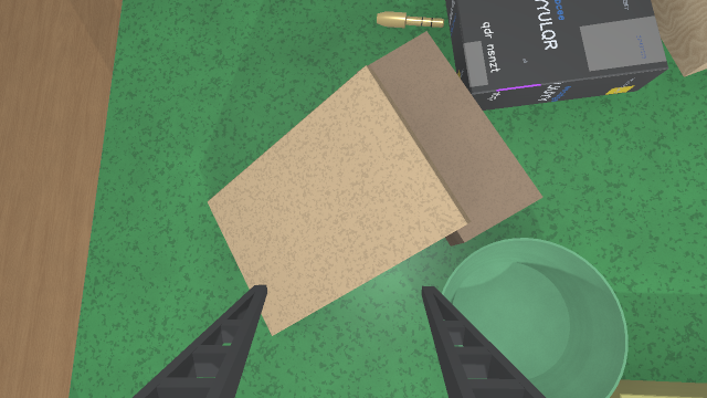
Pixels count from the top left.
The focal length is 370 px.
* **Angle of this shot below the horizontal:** 79°
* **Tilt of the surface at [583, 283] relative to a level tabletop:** 71°
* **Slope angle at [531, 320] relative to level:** 0°
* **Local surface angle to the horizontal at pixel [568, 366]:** 66°
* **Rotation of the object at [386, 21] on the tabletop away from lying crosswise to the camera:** 9°
